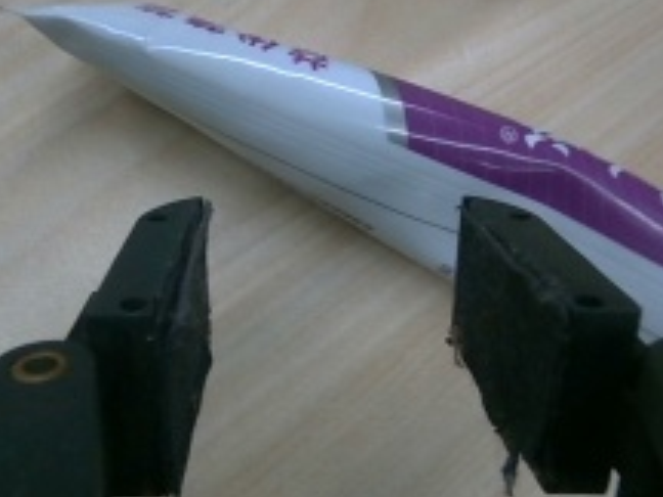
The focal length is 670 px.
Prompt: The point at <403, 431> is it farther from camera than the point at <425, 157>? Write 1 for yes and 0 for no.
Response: 1

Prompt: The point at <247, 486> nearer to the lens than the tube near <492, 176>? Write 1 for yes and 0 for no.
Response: 0

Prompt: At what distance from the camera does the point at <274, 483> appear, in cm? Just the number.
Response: 13.8

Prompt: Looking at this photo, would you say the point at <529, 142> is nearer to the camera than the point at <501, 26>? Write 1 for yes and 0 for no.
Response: 1

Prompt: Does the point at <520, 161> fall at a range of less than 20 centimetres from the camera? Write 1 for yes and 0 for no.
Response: 1

